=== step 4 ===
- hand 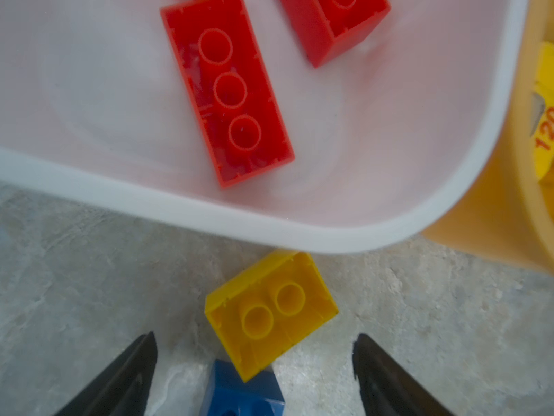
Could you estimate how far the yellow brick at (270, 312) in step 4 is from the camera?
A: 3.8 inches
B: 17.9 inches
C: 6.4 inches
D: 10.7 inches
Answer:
A
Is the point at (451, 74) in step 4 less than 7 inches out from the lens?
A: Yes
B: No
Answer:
A
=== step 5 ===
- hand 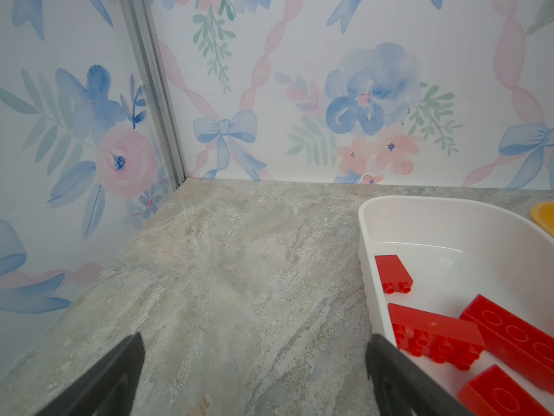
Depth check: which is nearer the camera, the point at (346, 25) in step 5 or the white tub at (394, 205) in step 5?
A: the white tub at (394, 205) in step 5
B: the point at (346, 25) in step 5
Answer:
A
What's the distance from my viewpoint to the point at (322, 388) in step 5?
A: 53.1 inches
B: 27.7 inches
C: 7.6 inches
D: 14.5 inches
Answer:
C
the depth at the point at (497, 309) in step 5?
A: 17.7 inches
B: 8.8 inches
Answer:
B
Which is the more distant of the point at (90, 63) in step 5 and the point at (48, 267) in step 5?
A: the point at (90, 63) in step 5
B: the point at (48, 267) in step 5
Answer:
A
